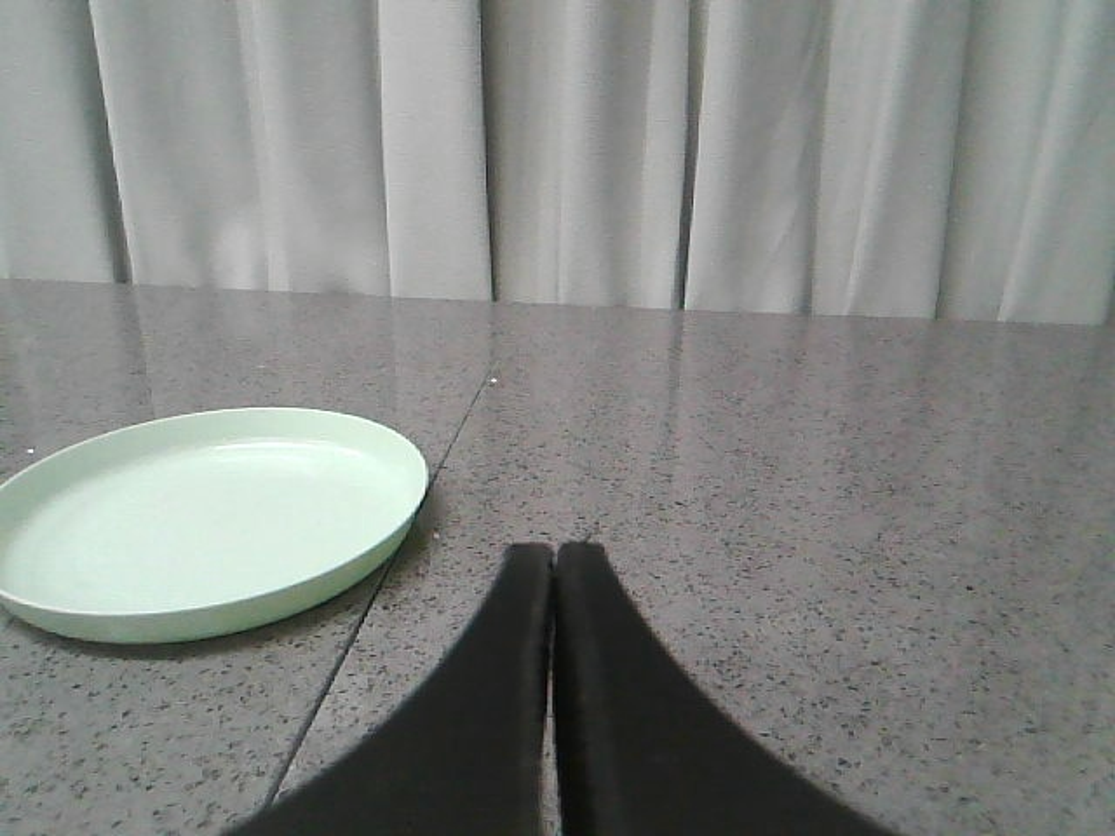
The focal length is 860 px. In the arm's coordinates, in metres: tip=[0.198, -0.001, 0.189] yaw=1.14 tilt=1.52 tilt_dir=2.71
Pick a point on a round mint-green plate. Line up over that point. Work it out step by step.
Round mint-green plate: at (206, 523)
Where the gripper would land: below the image
Gap right in the image ≈ -0.152 m
Gap up in the image ≈ 0.228 m
Image right, in the arm's axes = (cos(yaw), sin(yaw)) = (cos(1.14), sin(1.14)) = (0.418, 0.909)
Image up, in the arm's axes = (-sin(yaw), cos(yaw)) = (-0.909, 0.418)
Move = gap right * image right + gap up * image up = -0.152 * (0.418, 0.909) + 0.228 * (-0.909, 0.418) = (-0.271, -0.043) m
Goal = tip + move = (0.198, -0.001) + (-0.271, -0.043) = (-0.073, -0.044) m
Distance to move = sqrt((-0.271)^2 + (-0.043)^2) = 0.274 m
Lined up before moving (within 0.02 m)? 0.274 >= 0.02, so no
